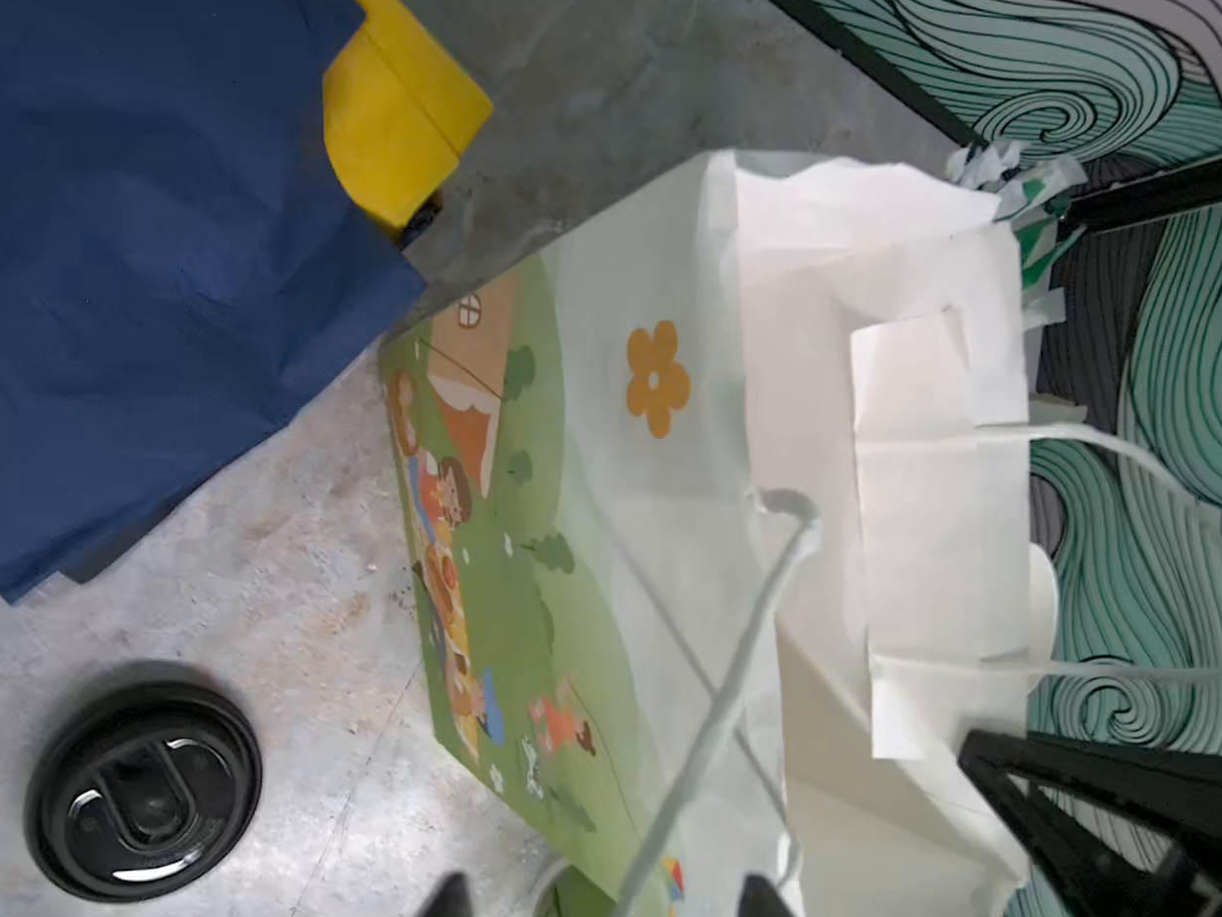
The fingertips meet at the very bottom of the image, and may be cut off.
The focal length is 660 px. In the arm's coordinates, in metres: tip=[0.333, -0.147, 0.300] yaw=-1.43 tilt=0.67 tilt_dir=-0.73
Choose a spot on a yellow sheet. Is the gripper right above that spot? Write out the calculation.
Yellow sheet: pixel (399, 123)
Spot straight below the gripper: (302, 607)
Gap right in the picture: about 0.035 m
Gap up in the picture: about 0.206 m
Picture right, in the arm's axes = (cos(yaw), sin(yaw)) = (cos(-1.43), sin(-1.43)) = (0.140, -0.990)
Picture up, in the arm's axes = (-sin(yaw), cos(yaw)) = (0.990, 0.140)
Move = gap right * picture right + gap up * picture up = 0.035 * (0.140, -0.990) + 0.206 * (0.990, 0.140) = (0.209, -0.006) m
Target = tip + move = (0.333, -0.147) + (0.209, -0.006) = (0.542, -0.153) m
Distance to move = sqrt(0.209^2 + (-0.006)^2) = 0.209 m
Lined up (within 0.02 m)? 0.209 >= 0.02, so no
